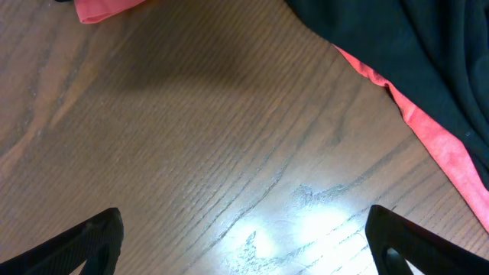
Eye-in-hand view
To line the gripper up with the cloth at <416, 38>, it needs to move 12.8 cm right.
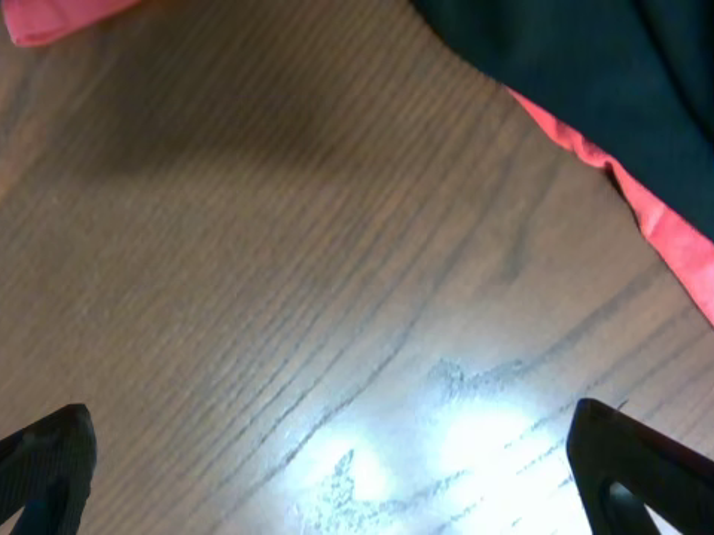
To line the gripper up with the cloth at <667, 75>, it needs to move 12.8 cm right.
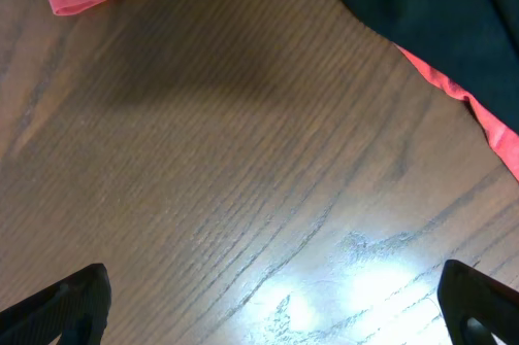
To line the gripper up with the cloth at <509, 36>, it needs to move 12.9 cm right.
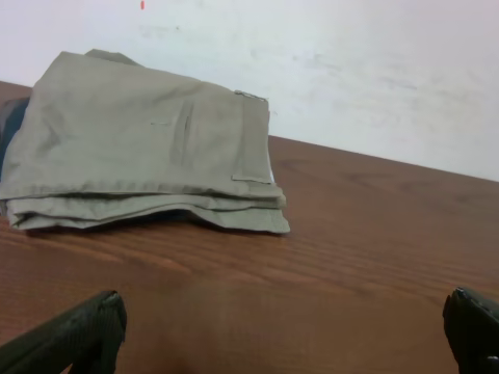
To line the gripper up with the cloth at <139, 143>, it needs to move 14.8 cm left.
